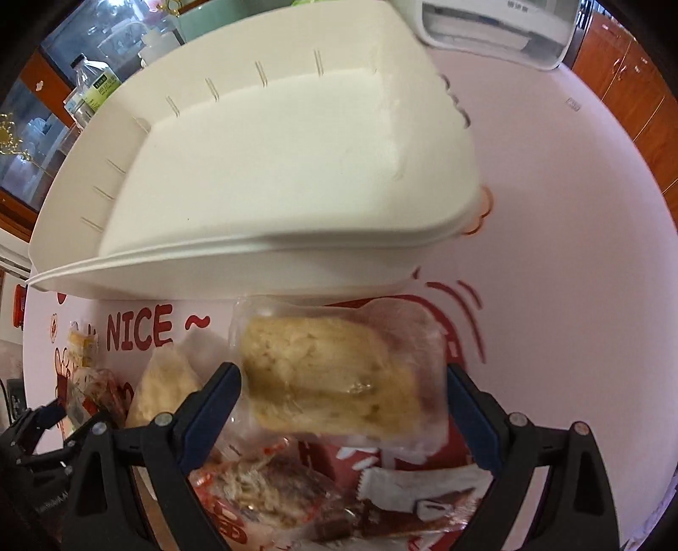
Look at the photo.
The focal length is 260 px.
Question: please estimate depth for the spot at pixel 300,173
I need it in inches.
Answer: 6.4 in.

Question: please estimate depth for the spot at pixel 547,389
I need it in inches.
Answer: 4.4 in.

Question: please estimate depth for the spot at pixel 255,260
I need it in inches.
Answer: 2.6 in.

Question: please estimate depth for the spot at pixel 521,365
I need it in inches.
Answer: 4.7 in.

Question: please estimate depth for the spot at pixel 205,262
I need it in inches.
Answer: 2.6 in.

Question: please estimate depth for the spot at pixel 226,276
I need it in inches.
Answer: 3.4 in.

